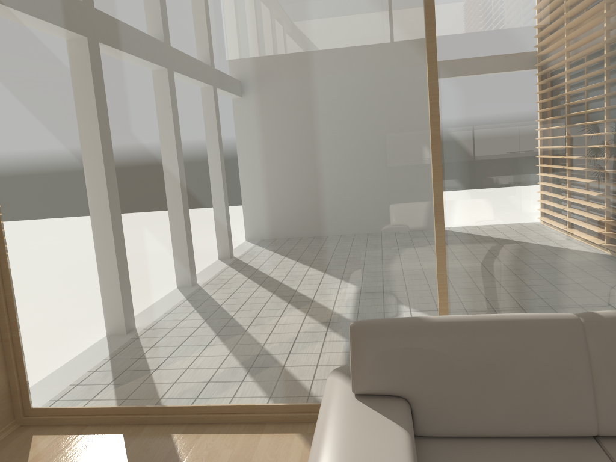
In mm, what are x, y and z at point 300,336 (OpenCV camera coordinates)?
(-43, 603, 3048)

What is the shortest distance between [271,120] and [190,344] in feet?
4.53

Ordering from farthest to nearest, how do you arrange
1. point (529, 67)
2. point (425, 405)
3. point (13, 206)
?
1. point (13, 206)
2. point (529, 67)
3. point (425, 405)

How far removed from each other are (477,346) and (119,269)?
208cm

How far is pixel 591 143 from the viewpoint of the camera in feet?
8.77

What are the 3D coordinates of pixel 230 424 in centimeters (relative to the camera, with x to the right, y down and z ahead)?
(-46, 114, 315)

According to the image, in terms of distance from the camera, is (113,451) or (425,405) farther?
(113,451)

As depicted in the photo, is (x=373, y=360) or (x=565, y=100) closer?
(x=373, y=360)

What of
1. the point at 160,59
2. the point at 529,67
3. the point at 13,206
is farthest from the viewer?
the point at 13,206

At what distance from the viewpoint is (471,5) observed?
265 centimetres

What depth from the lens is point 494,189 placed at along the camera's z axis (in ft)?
9.07

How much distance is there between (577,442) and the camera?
76.1 inches

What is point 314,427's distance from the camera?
3.03 meters

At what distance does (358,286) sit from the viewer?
2.96m

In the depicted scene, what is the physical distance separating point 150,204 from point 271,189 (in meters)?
0.71

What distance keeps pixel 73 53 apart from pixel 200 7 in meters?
0.77

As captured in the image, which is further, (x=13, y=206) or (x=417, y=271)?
(x=13, y=206)

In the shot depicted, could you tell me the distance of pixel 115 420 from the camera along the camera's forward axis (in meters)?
3.25

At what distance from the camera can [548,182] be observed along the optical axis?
2727 mm

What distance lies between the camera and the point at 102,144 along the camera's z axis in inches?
119

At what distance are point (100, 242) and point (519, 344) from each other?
2328mm

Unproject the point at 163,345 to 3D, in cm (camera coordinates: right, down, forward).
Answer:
(-86, 68, 317)

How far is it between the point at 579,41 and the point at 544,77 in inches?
8.9
